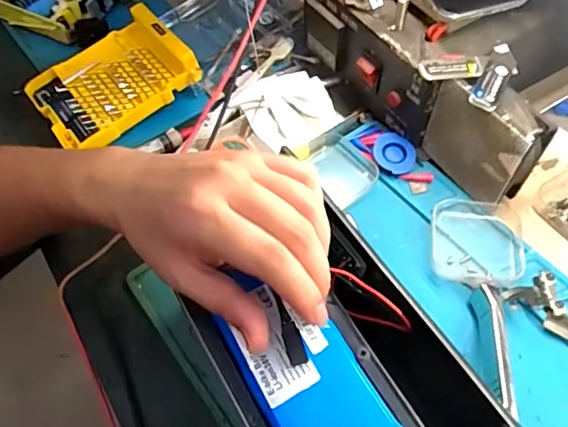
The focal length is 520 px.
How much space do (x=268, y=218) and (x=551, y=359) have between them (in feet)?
0.712

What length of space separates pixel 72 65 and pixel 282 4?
21.0 cm

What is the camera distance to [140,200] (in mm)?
279

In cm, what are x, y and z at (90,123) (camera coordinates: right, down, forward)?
(-16.6, -7.7, 44.7)

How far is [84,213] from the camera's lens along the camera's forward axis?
310mm

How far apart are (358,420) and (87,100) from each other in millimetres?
350

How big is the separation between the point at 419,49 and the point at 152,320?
27.7 centimetres

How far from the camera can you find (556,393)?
0.324 metres

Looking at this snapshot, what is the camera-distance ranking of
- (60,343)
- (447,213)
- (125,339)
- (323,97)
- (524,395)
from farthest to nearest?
(60,343)
(323,97)
(447,213)
(125,339)
(524,395)

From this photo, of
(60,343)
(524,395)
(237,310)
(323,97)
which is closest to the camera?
(237,310)

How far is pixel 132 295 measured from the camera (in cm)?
36.7

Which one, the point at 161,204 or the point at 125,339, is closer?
the point at 161,204

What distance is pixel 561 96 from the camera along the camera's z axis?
18.43 inches

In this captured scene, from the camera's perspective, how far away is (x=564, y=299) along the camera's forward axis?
1.160 ft

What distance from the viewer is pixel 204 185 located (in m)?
0.256

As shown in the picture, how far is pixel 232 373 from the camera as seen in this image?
28.0cm

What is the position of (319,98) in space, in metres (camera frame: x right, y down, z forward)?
(0.032, -0.104, 0.467)

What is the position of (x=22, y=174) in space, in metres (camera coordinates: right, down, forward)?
(-0.173, -0.026, 0.345)

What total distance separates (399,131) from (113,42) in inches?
11.15

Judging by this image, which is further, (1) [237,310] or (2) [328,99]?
(2) [328,99]

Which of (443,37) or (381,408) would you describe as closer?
(381,408)

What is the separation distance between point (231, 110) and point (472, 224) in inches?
8.81

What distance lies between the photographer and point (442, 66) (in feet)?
1.179
